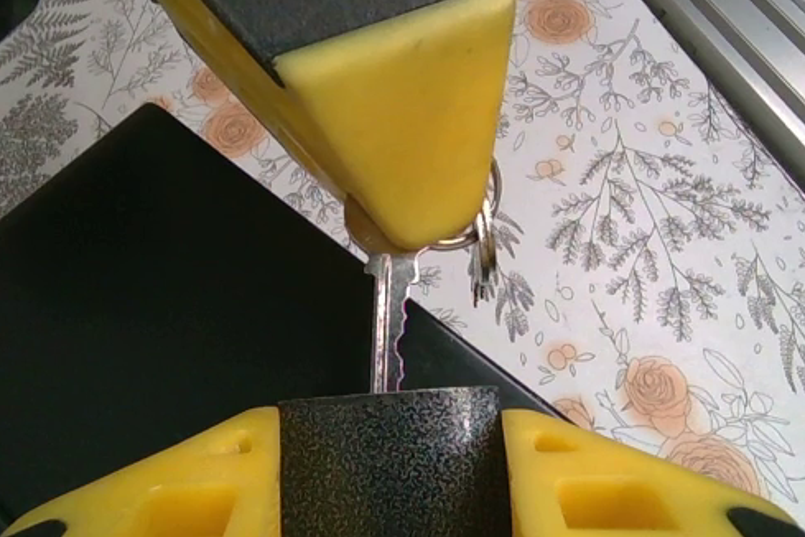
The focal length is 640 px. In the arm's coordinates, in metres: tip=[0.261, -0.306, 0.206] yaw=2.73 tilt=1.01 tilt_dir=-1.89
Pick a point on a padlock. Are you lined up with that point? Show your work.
Padlock: at (392, 494)
Spot straight below the gripper: (394, 443)
Gap right in the image ~ 0.000 m
Gap up in the image ~ -0.009 m
Image right, in the arm's axes = (cos(yaw), sin(yaw)) = (cos(2.73), sin(2.73)) = (-0.916, 0.400)
Image up, in the arm's axes = (-sin(yaw), cos(yaw)) = (-0.400, -0.916)
Move = gap right * image right + gap up * image up = 0.000 * (-0.916, 0.400) + (-0.009) * (-0.400, -0.916) = (0.004, 0.008) m
New position = tip + move = (0.261, -0.306) + (0.004, 0.008) = (0.265, -0.298) m
Length of the move = sqrt(0.004**2 + 0.008**2) = 0.009 m
Lined up (within 0.02 m)? 0.009 < 0.02, so yes
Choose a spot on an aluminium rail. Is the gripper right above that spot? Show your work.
Aluminium rail: at (772, 60)
Spot straight below the gripper: (394, 443)
Gap right in the image ~ 0.186 m
Gap up in the image ~ 0.232 m
Image right, in the arm's axes = (cos(yaw), sin(yaw)) = (cos(2.73), sin(2.73)) = (-0.916, 0.400)
Image up, in the arm's axes = (-sin(yaw), cos(yaw)) = (-0.400, -0.916)
Move = gap right * image right + gap up * image up = 0.186 * (-0.916, 0.400) + 0.232 * (-0.400, -0.916) = (-0.263, -0.138) m
New position = tip + move = (0.261, -0.306) + (-0.263, -0.138) = (-0.002, -0.444) m
Length of the move = sqrt((-0.263)**2 + (-0.138)**2) = 0.297 m
Lined up (within 0.02 m)? 0.297 >= 0.02, so no
